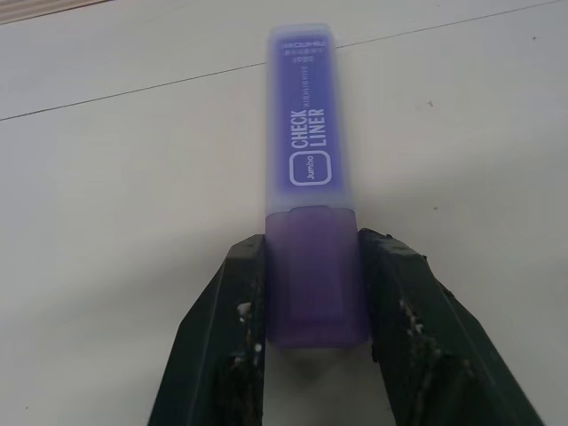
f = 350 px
What depth would a depth sensor at the camera report for the surface at 291,330 in m?

0.080

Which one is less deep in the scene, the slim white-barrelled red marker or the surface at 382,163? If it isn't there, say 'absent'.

absent

Give the pixel coordinates of a marker. If it isn't there, say 'absent'.

311,178

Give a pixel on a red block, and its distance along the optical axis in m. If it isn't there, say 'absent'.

absent

Give me the depth of the surface at 289,249. Measure in m.

0.088

